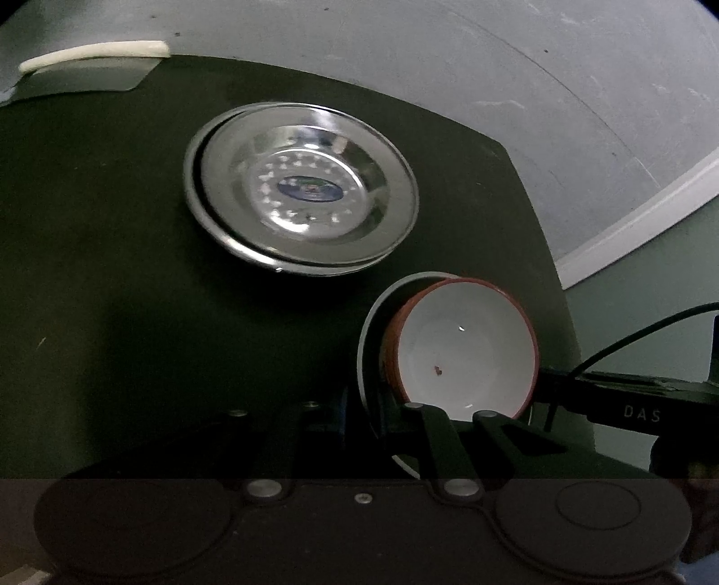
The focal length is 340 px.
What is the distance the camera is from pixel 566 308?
33.8 centimetres

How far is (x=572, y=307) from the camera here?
0.828 meters

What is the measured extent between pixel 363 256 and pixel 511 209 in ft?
0.847

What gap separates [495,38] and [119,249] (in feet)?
1.455

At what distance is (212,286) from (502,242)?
11.21 inches

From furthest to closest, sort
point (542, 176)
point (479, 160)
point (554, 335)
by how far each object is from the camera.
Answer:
point (542, 176) > point (479, 160) > point (554, 335)

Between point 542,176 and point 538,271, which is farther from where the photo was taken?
point 542,176

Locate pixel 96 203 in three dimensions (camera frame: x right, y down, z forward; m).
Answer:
(-0.187, -0.075, 0.175)

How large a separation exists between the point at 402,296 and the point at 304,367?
0.071 meters

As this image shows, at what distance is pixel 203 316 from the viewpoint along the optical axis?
0.182 meters

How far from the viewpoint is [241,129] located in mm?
218

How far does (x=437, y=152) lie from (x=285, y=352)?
0.961ft

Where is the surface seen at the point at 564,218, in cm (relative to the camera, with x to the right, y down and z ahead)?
(45.6, -20.4, 63.6)

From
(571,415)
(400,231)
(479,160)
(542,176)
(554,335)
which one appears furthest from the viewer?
(542,176)

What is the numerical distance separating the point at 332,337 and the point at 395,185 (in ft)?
0.429

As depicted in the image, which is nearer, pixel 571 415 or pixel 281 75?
pixel 571 415

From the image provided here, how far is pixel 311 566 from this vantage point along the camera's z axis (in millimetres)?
38

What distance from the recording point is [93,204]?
0.173m

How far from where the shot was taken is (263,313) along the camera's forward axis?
0.650ft

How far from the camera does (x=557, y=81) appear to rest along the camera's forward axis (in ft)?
1.076

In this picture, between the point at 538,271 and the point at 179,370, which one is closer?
the point at 179,370

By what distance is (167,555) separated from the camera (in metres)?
0.035

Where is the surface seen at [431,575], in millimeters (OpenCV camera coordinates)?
(10, 38, 36)
